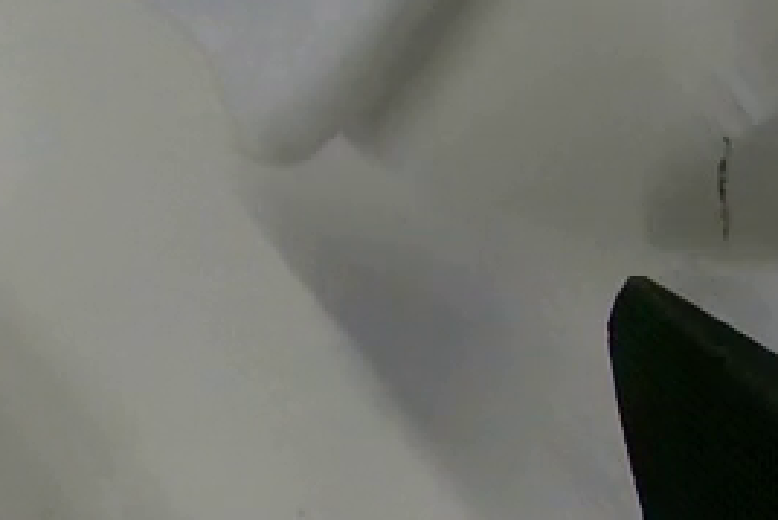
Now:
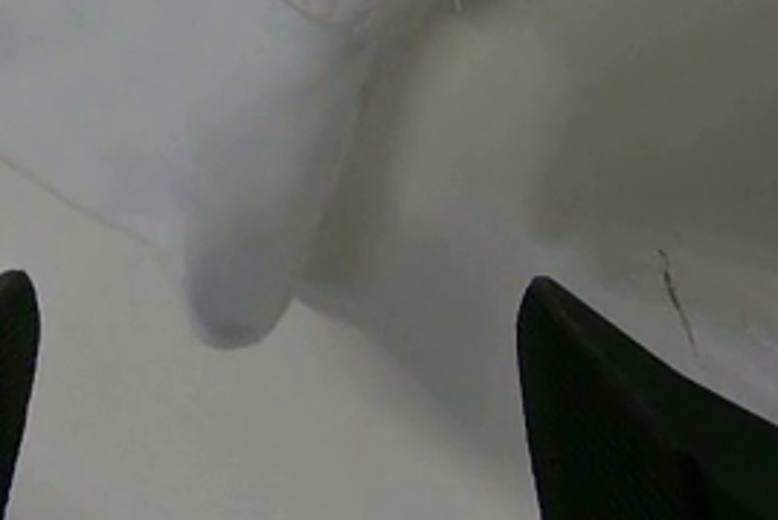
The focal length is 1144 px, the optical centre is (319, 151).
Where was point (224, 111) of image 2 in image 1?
out of view
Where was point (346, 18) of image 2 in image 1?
out of view
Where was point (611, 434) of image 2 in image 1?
on the gripper
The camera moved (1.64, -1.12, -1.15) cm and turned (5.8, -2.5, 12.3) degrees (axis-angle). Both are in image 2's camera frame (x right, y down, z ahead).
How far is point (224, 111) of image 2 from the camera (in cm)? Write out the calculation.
Same point in image 1: out of view, so can't triangulate
Estimated depth ≈ 16.9 cm
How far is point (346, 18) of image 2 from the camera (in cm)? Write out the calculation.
Same point in image 1: out of view, so can't triangulate
Estimated depth ≈ 15.0 cm
